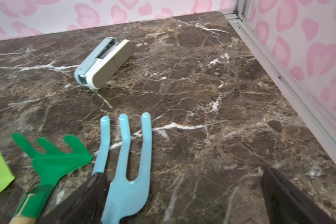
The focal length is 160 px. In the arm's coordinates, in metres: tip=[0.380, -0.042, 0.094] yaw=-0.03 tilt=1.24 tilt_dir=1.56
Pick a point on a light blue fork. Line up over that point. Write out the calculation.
Light blue fork: pixel (127, 182)
Going straight down, the gripper lands at: (189, 211)
Gap right in the image ~ -0.064 m
Gap up in the image ~ 0.022 m
Image right, in the arm's axes = (cos(yaw), sin(yaw)) = (cos(-0.03), sin(-0.03)) = (1.000, -0.030)
Image up, in the arm's axes = (-sin(yaw), cos(yaw)) = (0.030, 1.000)
Move = gap right * image right + gap up * image up = -0.064 * (1.000, -0.030) + 0.022 * (0.030, 1.000) = (-0.063, 0.024) m
Goal = tip + move = (0.380, -0.042) + (-0.063, 0.024) = (0.317, -0.018) m
Length of the move = sqrt((-0.063)**2 + 0.024**2) = 0.067 m
Already lined up (within 0.02 m)? 0.067 >= 0.02, so no
